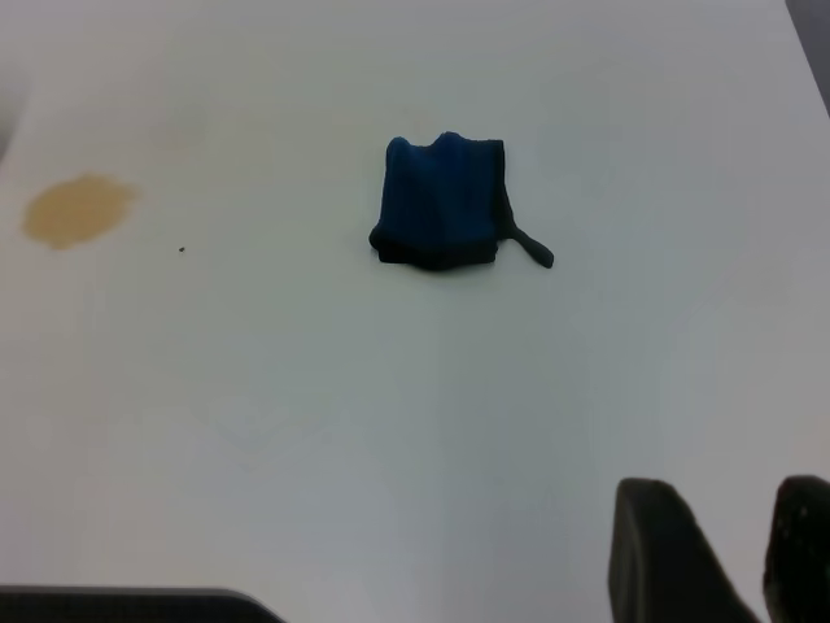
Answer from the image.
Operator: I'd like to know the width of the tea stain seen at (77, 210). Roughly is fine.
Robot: 86 mm
